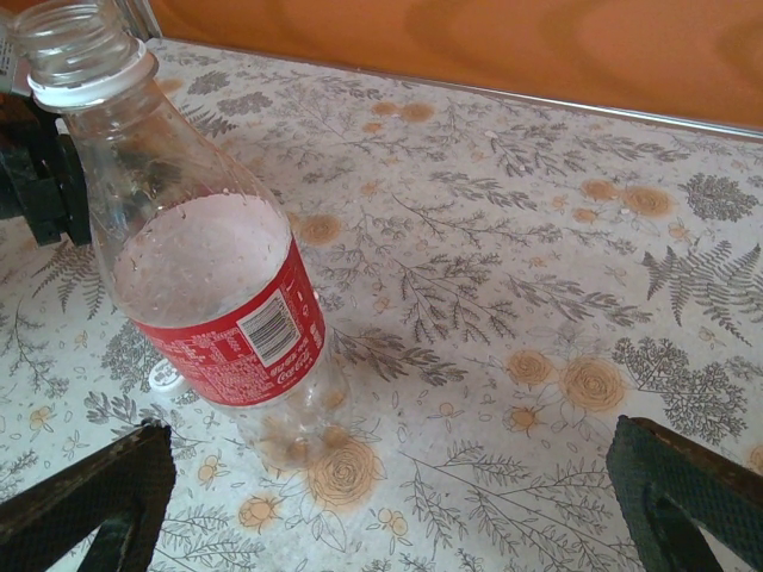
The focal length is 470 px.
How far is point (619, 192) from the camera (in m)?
0.415
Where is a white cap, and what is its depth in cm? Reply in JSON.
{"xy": [165, 380], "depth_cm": 32.7}
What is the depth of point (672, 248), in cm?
36.9
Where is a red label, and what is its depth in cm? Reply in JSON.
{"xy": [247, 356], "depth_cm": 17.8}
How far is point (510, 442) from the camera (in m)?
0.288
